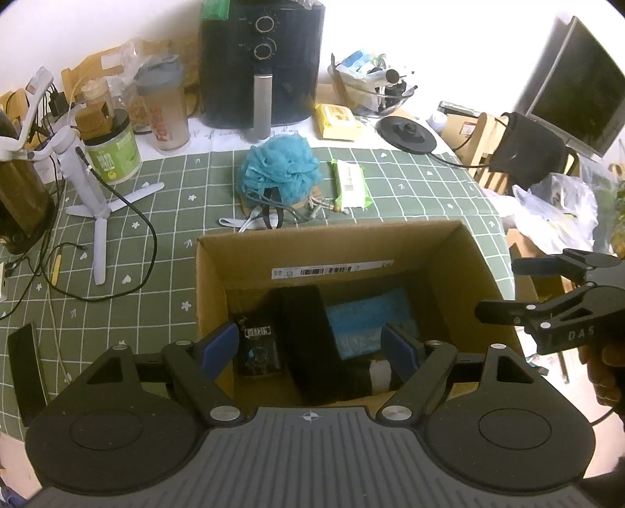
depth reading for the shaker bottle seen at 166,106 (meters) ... 0.418
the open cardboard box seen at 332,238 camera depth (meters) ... 0.259
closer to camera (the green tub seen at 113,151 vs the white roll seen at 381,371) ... white roll
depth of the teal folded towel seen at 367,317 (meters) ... 0.364
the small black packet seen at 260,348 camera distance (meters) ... 0.312
